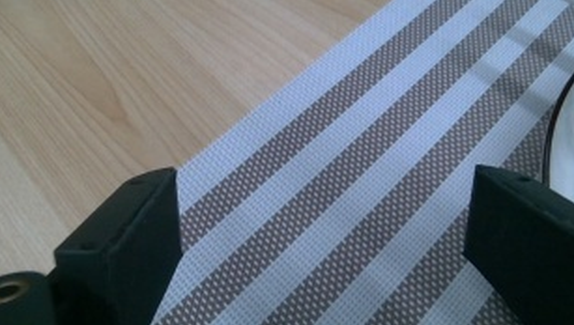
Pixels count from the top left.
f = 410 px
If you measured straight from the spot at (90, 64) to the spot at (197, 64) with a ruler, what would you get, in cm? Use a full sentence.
A straight line from the spot at (90, 64) to the spot at (197, 64) would be 4.7 centimetres long.

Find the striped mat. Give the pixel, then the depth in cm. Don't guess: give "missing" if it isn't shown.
(378, 219), 14.4 centimetres

